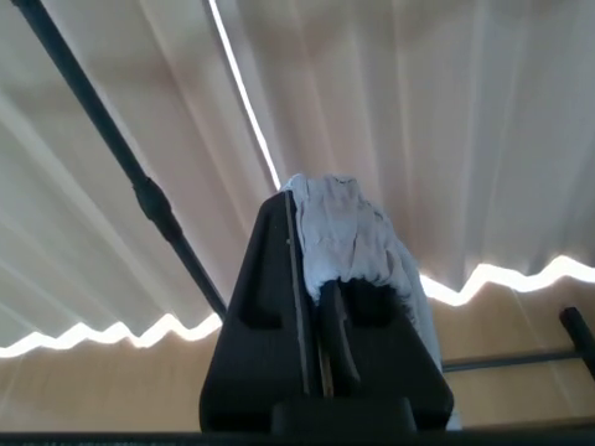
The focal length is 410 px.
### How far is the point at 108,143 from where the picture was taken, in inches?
15.9

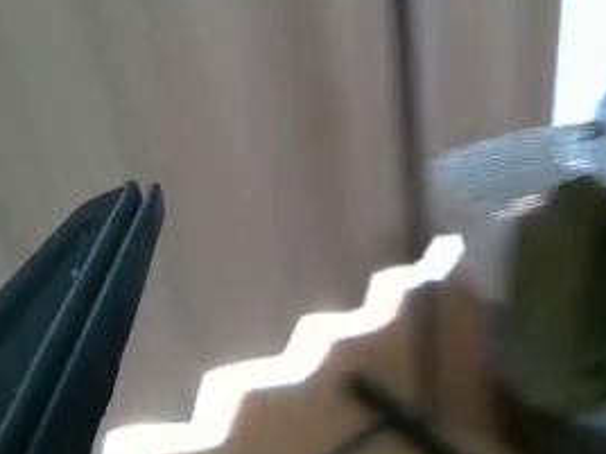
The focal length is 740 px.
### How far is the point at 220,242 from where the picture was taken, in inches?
44.2

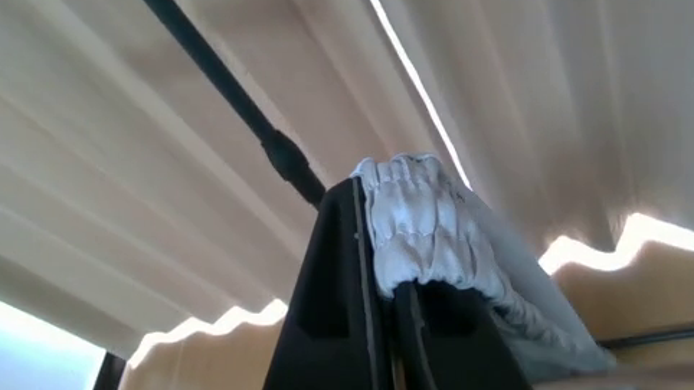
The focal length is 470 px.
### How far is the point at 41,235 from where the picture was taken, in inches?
42.3

